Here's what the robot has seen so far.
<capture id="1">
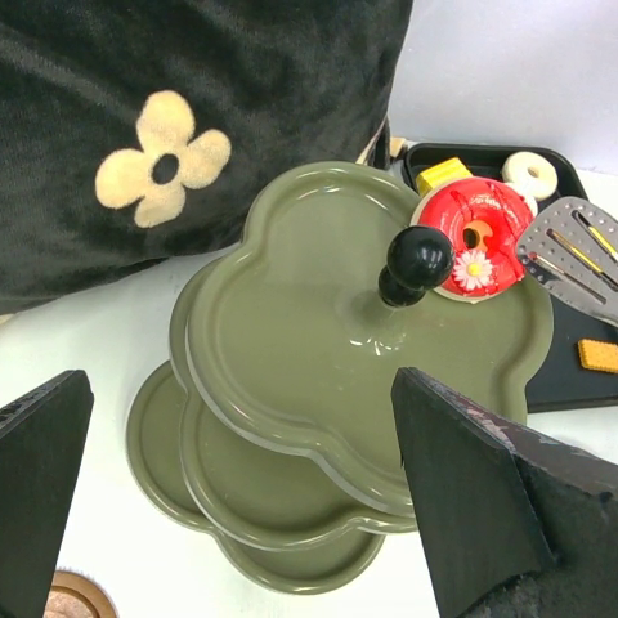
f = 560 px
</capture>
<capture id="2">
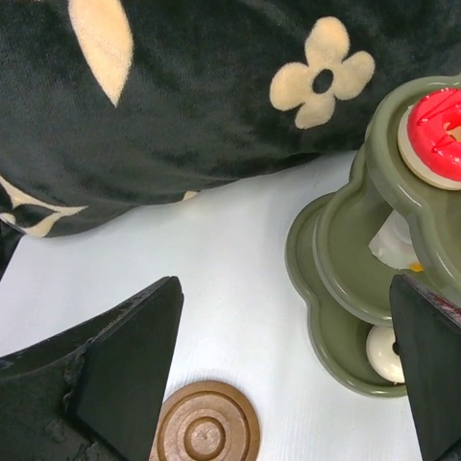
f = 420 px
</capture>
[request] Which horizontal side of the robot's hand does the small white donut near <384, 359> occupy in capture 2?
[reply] right
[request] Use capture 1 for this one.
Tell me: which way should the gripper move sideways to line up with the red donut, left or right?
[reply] right
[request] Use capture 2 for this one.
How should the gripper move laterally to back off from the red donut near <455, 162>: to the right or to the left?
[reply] left
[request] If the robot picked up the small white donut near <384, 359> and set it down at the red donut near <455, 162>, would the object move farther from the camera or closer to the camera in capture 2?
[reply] closer
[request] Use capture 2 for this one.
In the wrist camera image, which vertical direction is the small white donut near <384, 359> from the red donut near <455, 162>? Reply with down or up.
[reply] down
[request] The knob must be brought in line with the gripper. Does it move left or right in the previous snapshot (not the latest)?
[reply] left
